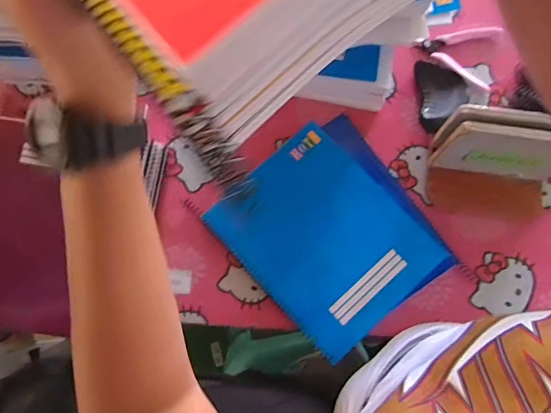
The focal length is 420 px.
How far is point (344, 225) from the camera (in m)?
0.536
